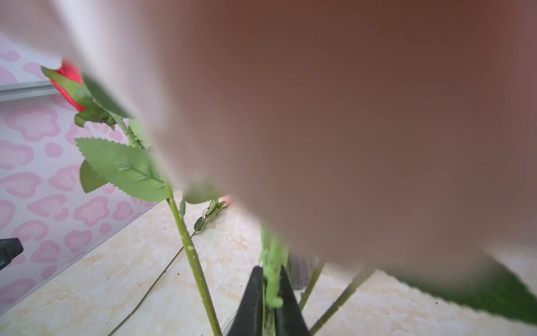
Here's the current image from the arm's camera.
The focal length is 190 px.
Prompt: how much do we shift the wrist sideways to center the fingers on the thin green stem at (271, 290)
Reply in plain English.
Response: Probably 0.1 inches right.

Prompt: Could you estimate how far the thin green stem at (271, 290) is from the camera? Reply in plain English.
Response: 2.9 inches or so.

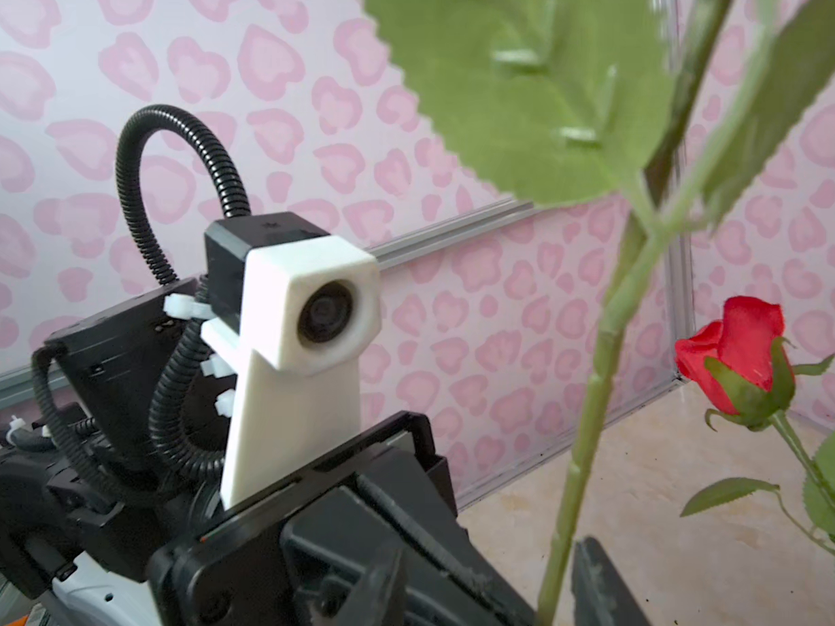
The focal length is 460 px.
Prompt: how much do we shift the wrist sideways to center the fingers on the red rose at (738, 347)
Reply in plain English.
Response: Probably 5.3 inches right.

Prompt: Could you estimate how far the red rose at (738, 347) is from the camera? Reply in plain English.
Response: 9.4 inches or so.

